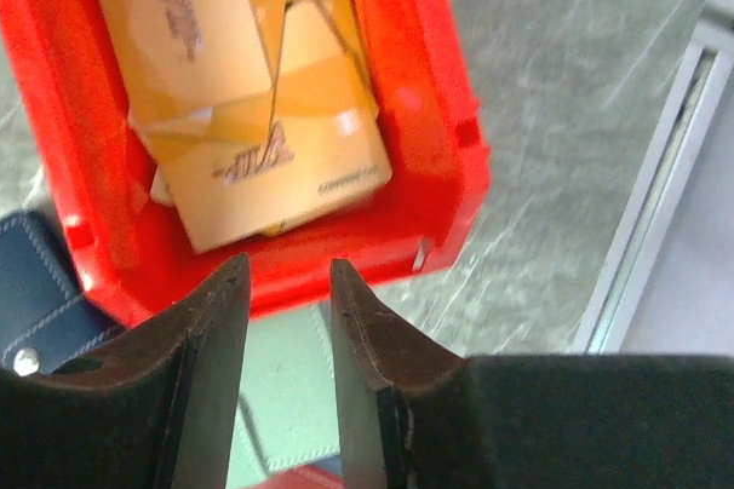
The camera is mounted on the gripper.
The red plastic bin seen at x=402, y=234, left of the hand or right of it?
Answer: right
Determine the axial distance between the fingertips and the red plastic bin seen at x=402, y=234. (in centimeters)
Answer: about 3.5 cm
